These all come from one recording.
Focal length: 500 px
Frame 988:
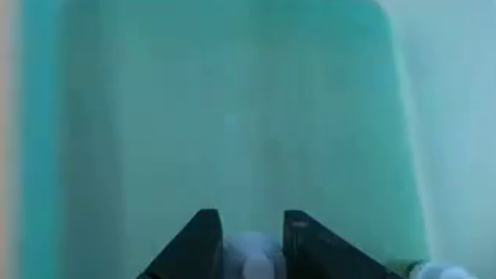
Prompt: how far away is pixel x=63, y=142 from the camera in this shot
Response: ~200 millimetres

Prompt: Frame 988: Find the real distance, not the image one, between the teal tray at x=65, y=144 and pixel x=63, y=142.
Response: ~1 millimetre

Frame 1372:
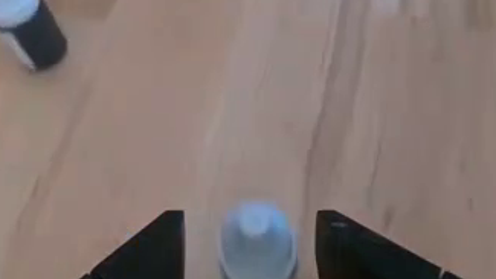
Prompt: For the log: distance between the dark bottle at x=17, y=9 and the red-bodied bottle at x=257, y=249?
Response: ~106 millimetres

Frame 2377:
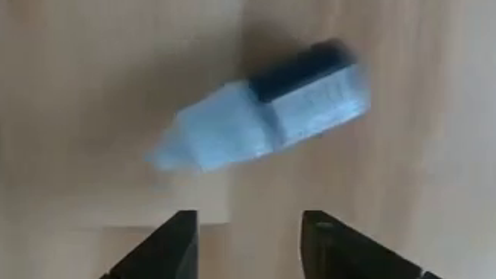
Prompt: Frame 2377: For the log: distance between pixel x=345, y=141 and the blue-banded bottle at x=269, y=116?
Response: ~36 millimetres

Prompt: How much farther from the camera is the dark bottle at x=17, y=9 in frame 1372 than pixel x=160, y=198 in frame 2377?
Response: 27 millimetres

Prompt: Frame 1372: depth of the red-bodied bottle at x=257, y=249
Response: ~107 millimetres

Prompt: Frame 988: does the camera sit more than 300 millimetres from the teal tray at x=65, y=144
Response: no

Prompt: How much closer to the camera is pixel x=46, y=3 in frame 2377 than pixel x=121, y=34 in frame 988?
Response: 115 millimetres

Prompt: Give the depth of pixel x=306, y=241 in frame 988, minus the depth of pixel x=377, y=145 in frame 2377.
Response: -48 millimetres

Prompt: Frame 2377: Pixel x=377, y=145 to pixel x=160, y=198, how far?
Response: ~59 millimetres

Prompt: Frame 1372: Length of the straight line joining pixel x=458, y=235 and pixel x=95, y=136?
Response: ~113 millimetres

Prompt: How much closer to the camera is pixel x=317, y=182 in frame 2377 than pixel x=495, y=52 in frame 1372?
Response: 34 millimetres

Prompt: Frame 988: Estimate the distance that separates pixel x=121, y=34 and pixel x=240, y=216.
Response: ~96 millimetres

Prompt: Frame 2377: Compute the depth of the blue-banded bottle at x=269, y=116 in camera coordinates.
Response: ~103 millimetres

